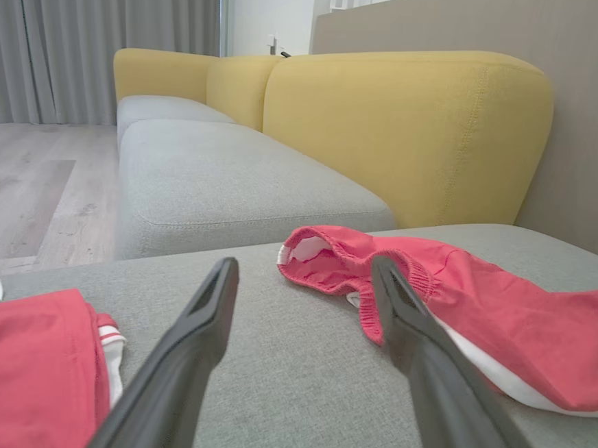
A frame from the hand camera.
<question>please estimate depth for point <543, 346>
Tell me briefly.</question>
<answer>Looks like 10.1 inches.</answer>
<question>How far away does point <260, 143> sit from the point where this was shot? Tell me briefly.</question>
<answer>Around 43.9 inches.</answer>
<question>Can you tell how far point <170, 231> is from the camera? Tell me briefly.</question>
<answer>Roughly 21.7 inches from the viewpoint.</answer>
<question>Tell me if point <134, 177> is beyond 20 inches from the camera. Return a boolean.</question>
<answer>true</answer>
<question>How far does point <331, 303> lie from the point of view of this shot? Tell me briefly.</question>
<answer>Depth: 11.8 inches.</answer>
